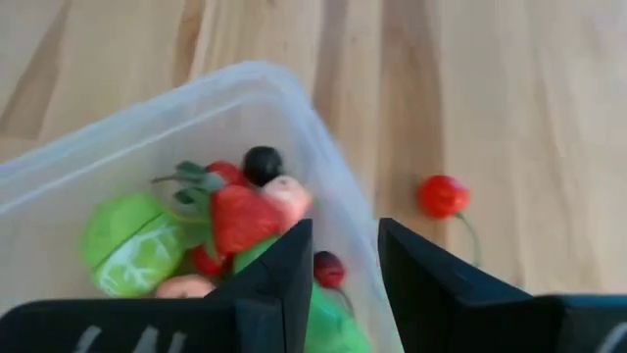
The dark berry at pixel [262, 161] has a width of 22 millimeters.
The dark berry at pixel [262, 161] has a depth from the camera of 169 millimeters.
